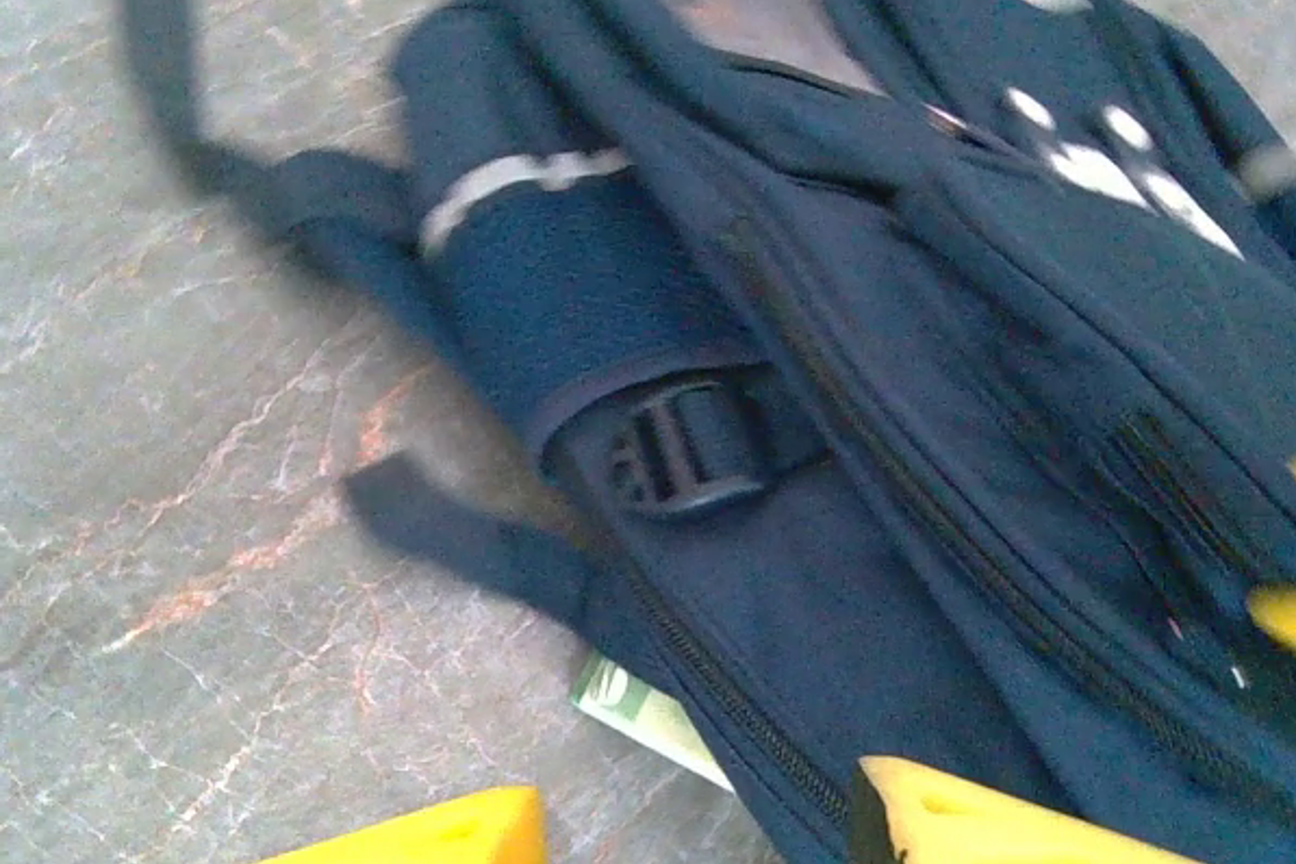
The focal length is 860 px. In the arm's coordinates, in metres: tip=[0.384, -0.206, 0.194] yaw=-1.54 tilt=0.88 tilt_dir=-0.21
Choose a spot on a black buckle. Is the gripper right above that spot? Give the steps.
Black buckle: pixel (687, 454)
Where the gripper would land: (534, 830)
Offset right in the picture ≈ 0.021 m
Offset up in the picture ≈ 0.081 m
Picture right, in the arm's axes = (cos(yaw), sin(yaw)) = (cos(-1.54), sin(-1.54)) = (0.031, -1.000)
Picture up, in the arm's axes = (-sin(yaw), cos(yaw)) = (1.000, 0.031)
Move = offset right * picture right + offset up * picture up = 0.021 * (0.031, -1.000) + 0.081 * (1.000, 0.031) = (0.082, -0.018) m
Goal = tip + move = (0.384, -0.206) + (0.082, -0.018) = (0.466, -0.224) m
Distance to move = sqrt(0.082^2 + (-0.018)^2) = 0.084 m
Lined up (within 0.02 m)? 0.084 >= 0.02, so no
